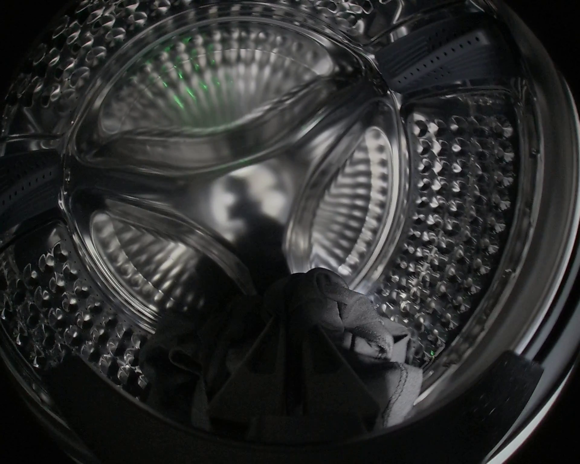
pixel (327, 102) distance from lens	0.131 metres
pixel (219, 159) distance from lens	0.123 metres
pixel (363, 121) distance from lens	0.156 metres
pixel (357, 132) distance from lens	0.157 metres
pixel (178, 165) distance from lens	0.118 metres
